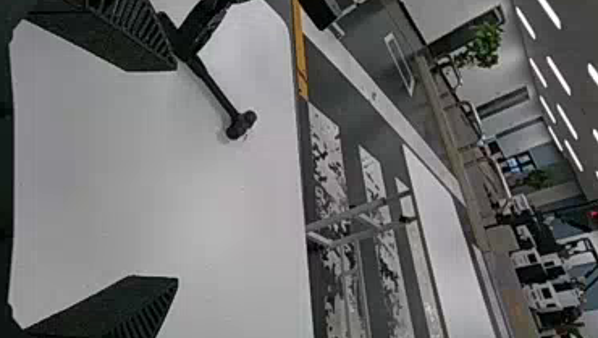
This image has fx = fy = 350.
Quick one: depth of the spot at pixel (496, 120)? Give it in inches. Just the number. 381.2
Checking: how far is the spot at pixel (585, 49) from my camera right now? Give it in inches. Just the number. 217.3
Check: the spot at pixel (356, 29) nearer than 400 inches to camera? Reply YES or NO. YES.
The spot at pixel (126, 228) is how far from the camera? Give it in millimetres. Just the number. 356
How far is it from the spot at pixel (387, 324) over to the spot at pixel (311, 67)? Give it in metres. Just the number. 1.996
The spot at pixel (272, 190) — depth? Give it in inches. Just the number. 22.6
